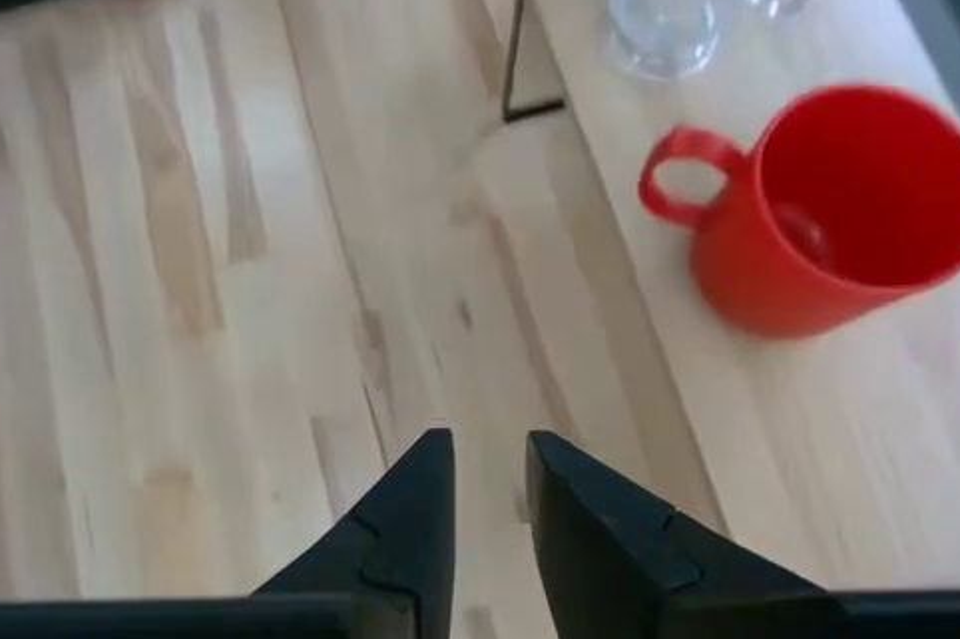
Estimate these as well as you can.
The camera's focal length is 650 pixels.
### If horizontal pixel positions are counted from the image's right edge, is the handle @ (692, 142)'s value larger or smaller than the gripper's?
smaller

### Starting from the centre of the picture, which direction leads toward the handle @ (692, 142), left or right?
right

